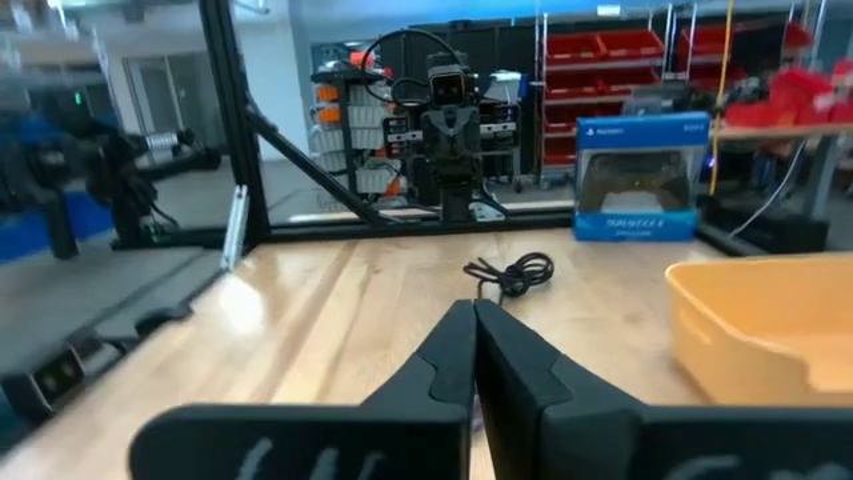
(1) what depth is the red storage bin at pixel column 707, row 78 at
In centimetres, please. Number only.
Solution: 409.0
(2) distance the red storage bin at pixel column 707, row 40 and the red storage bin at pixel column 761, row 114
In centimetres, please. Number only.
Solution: 236.1
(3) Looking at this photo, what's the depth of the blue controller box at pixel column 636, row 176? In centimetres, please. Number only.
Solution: 63.6
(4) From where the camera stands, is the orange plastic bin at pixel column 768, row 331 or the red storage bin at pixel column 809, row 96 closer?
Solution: orange plastic bin
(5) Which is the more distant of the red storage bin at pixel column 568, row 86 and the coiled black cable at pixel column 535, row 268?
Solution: red storage bin
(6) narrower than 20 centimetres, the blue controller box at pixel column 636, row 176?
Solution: yes
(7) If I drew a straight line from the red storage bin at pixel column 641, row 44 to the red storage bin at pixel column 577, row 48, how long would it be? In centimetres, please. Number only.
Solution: 58.4
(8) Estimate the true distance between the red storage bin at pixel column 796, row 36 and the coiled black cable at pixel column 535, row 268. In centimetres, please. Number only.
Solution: 467.9
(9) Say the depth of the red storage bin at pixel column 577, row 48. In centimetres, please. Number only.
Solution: 408.4
